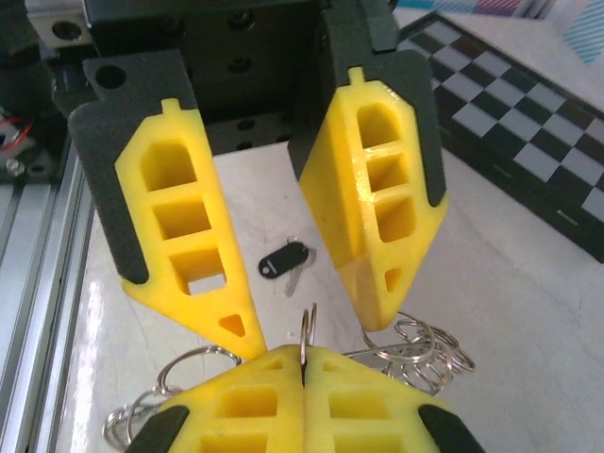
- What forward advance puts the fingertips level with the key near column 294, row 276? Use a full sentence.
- The along-axis distance from the fingertips to the key near column 294, row 276 works out to 0.207 m.
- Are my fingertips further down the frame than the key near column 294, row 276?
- Yes.
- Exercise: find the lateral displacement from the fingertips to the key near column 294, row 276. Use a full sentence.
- The TCP must translate sideways to align with the key near column 294, row 276, by 0.005 m left.
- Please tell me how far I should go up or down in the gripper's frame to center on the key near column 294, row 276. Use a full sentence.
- The TCP, moving up or down in gripper coordinates to center on the key near column 294, row 276, needs to go 0.110 m down.
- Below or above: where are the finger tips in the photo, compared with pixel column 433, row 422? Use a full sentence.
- The finger tips appear above pixel column 433, row 422 in the photo.
